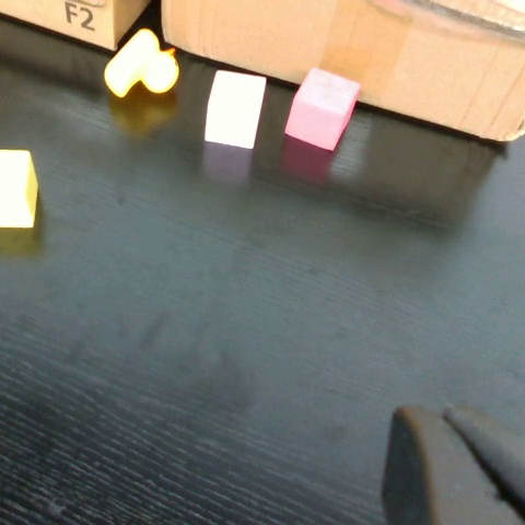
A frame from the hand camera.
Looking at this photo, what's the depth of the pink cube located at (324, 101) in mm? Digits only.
462
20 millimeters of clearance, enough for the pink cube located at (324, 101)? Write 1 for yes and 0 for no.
0
